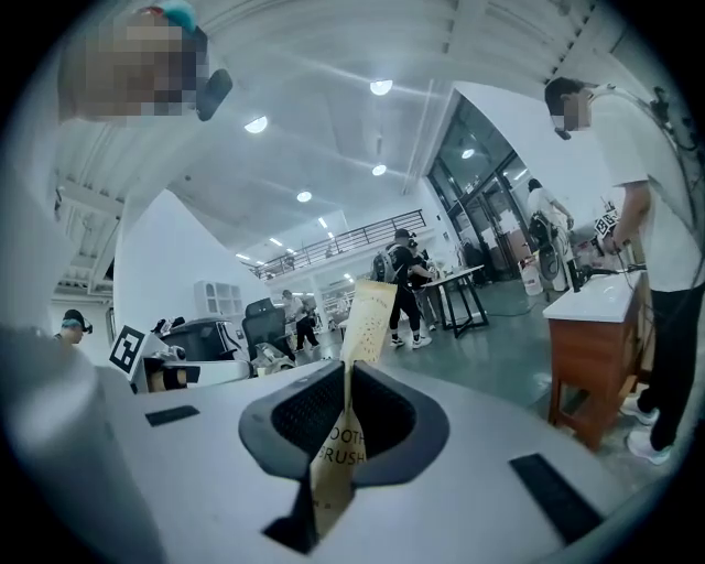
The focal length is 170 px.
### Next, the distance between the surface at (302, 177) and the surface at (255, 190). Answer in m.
about 1.648m

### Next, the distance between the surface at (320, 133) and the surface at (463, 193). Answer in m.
about 4.282m

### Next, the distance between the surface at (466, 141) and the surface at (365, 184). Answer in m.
about 3.657m

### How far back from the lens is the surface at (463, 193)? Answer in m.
about 3.914m

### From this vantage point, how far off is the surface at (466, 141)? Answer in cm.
about 289.0cm

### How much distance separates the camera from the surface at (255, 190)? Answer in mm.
about 4675mm

